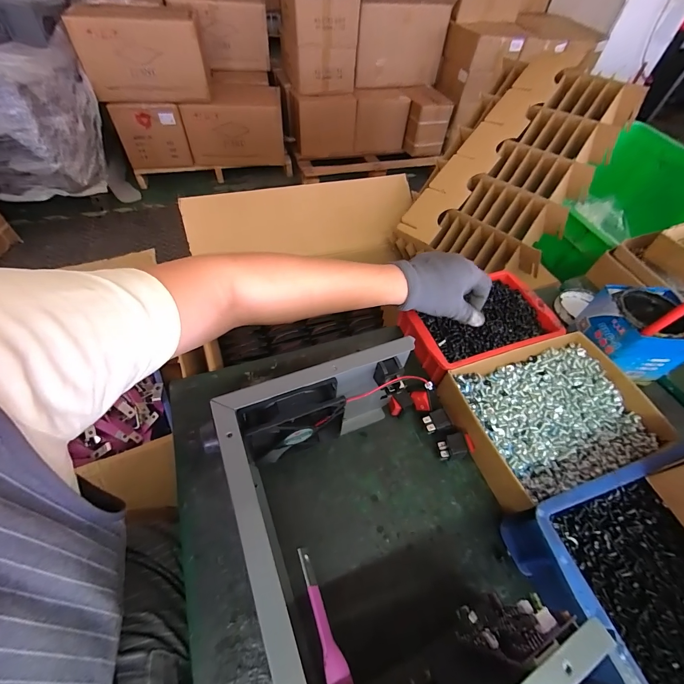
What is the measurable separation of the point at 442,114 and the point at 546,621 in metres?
2.431

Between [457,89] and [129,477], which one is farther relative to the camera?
[457,89]

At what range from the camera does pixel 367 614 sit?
299 mm

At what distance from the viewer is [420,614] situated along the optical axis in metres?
0.300

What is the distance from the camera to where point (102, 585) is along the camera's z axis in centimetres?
21.8

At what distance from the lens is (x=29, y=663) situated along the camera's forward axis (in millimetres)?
175

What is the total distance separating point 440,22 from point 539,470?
2585 millimetres

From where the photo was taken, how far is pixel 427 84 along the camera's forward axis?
2.117 meters

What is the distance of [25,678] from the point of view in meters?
0.174

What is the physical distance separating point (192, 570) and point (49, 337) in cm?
25.2

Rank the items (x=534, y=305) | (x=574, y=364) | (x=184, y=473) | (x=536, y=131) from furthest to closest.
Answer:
1. (x=536, y=131)
2. (x=534, y=305)
3. (x=574, y=364)
4. (x=184, y=473)

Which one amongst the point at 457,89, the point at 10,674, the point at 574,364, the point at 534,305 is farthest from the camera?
the point at 457,89

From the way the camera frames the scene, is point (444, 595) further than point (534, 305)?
No

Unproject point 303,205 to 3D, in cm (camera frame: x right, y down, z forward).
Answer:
(-9.3, -32.8, 79.0)

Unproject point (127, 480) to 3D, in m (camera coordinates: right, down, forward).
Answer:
(-0.328, 0.211, 0.503)

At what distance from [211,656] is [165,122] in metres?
2.202

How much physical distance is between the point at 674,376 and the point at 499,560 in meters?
0.413

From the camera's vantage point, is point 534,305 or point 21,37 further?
point 21,37

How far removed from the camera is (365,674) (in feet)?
0.889

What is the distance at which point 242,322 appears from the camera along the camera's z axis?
0.347 m

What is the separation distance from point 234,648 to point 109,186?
2.168 m

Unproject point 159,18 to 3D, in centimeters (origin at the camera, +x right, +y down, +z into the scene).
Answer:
(-82.0, -145.3, 148.1)

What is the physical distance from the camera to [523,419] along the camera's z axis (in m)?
0.393
